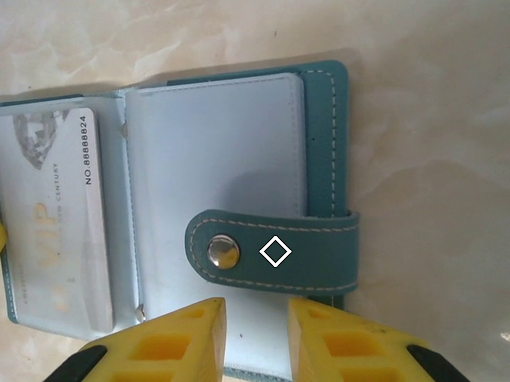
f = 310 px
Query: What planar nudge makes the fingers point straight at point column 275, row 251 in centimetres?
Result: right: 0.5; up: 2.2
